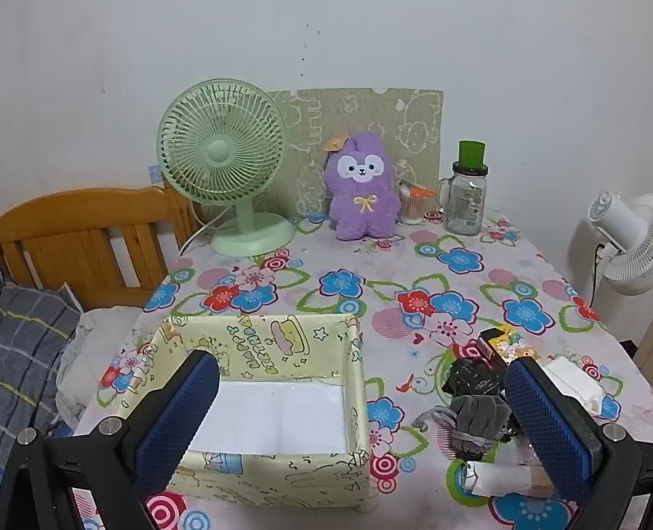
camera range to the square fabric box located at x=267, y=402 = 34.0 cm
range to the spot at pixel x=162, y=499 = 24.1 cm
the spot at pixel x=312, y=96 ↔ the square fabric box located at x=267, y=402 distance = 59.2 cm
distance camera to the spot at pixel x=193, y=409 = 9.2 cm
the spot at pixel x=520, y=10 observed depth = 52.5 cm
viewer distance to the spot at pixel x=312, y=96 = 66.4 cm
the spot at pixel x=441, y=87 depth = 64.3 cm
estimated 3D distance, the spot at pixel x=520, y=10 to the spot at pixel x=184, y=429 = 89.0 cm
